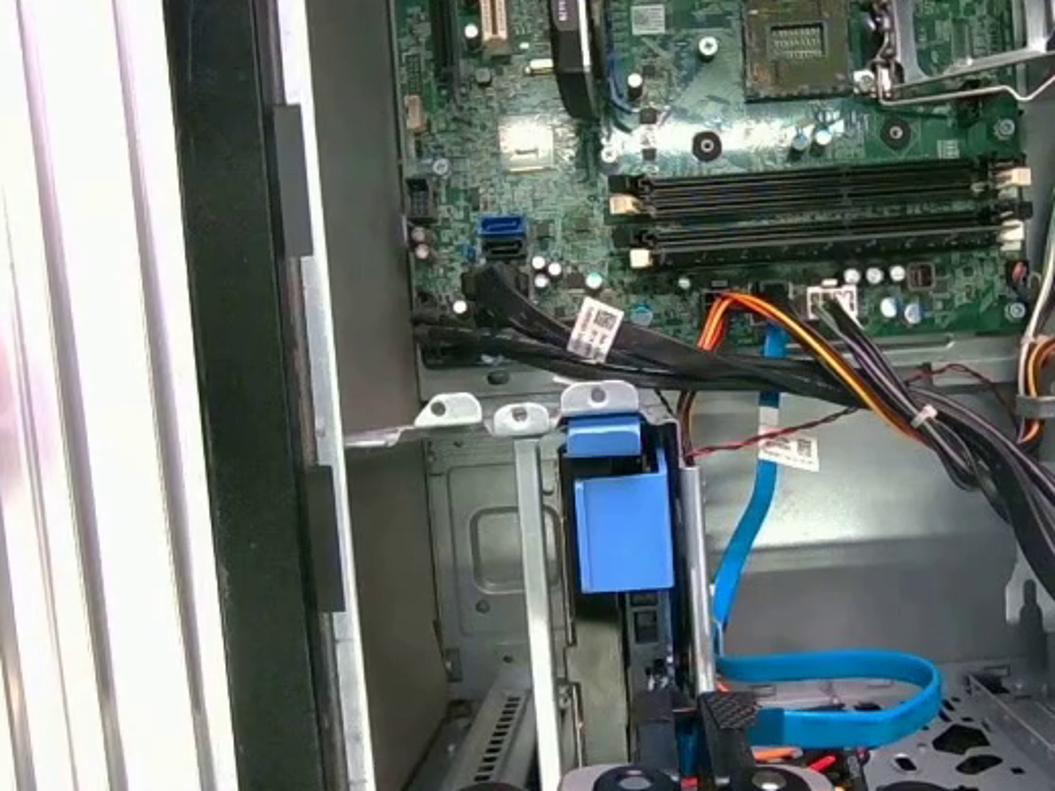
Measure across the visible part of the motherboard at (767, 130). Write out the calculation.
True size ≈ 24.6 cm
Endpoints: (403, 130), (1021, 130)
Size in the image = 1021 − 403 = 618 px
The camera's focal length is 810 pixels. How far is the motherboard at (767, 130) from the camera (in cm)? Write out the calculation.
Distance from the camera = focal length × true size ÷ size in the image = 810 × 24.6 ÷ 618 = 32.2 cm
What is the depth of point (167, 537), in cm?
34.5
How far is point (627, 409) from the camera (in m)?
0.182
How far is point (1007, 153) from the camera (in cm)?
31.6
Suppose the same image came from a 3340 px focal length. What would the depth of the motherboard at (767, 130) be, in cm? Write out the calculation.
Distance from the camera = focal length × true size ÷ size in the image = 3340 × 24.6 ÷ 618 = 133.0 cm
